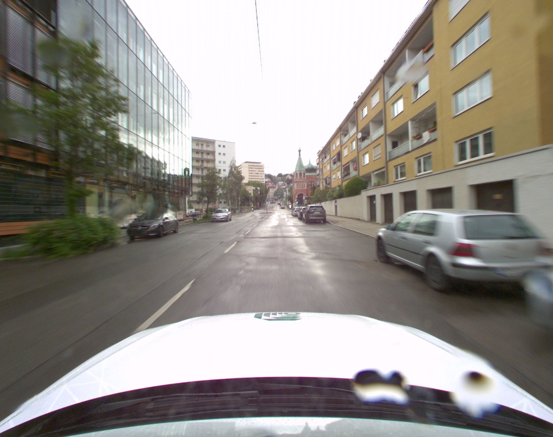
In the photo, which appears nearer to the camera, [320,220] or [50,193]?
[50,193]

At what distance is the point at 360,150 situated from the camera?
117 feet

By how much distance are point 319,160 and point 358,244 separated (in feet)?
193

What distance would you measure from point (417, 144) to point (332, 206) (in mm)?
17051

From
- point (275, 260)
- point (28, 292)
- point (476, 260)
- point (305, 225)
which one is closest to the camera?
point (476, 260)

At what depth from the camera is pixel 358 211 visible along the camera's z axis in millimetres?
25965

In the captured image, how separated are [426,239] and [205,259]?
6.00 meters

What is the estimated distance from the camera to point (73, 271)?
7.61 m

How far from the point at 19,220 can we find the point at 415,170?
24168 millimetres

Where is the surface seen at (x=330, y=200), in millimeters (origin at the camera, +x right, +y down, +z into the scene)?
(7380, -2514, 38474)

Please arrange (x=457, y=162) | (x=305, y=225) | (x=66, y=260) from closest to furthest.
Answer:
(x=66, y=260) < (x=457, y=162) < (x=305, y=225)

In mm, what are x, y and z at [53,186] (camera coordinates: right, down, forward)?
(-11522, -1676, 14433)

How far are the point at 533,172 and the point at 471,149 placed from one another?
10800mm

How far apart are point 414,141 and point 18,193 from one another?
80.4 ft

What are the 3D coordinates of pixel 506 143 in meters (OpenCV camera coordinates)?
(10.42, -3.35, 12.74)

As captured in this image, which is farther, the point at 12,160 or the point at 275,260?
the point at 12,160

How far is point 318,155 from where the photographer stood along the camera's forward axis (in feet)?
223

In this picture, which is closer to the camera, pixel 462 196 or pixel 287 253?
pixel 287 253

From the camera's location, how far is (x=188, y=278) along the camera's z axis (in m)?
6.38

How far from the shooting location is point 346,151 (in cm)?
4223

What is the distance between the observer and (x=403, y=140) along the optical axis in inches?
1037

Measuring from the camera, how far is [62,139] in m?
11.1

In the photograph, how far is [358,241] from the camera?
12581 millimetres
